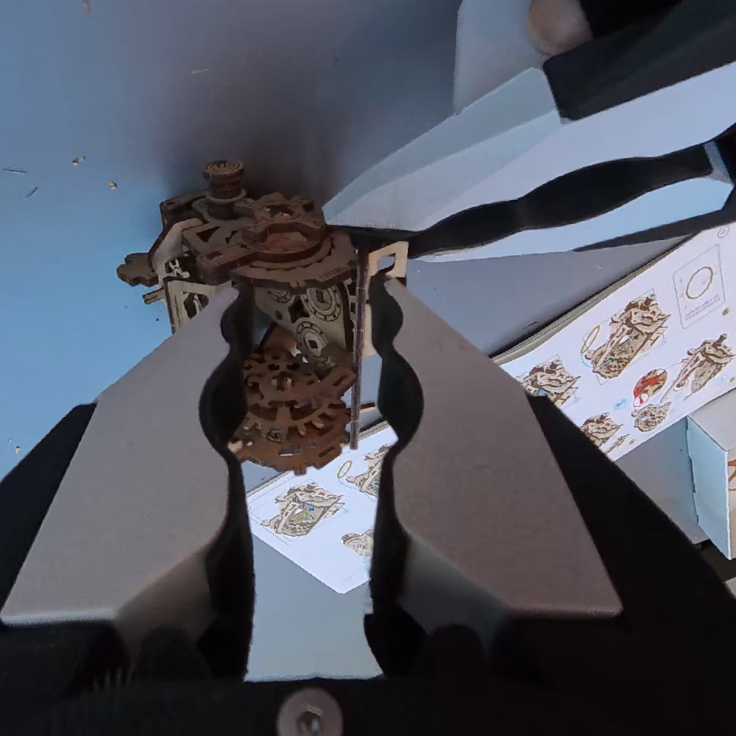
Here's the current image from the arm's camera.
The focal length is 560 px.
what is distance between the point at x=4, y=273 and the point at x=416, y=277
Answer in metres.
0.164m.
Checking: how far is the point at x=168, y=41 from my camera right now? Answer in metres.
0.161m.
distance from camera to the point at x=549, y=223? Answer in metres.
0.154m.
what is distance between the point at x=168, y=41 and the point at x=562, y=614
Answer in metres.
0.179m.
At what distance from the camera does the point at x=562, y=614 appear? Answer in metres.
0.067m.
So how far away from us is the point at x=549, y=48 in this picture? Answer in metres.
0.128m.
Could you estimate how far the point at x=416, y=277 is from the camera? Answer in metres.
0.248m.
